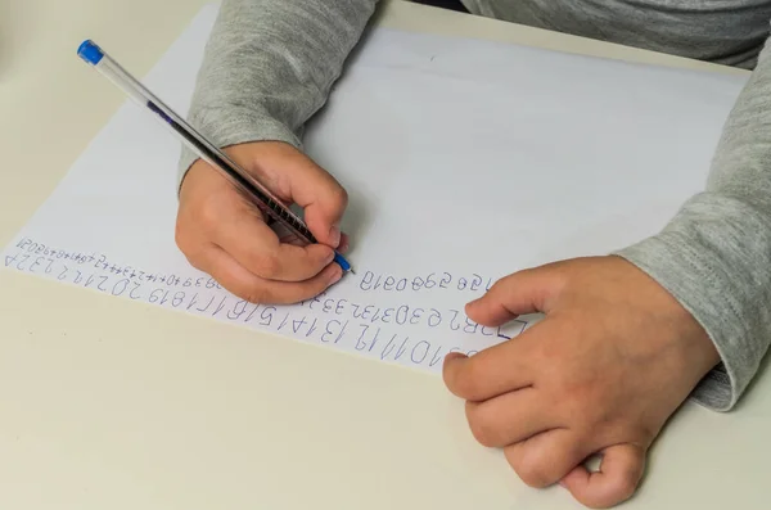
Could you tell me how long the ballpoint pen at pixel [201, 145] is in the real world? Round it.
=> That's around 0.13 m.
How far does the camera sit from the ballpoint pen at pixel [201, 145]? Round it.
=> I'd say 0.49 m.
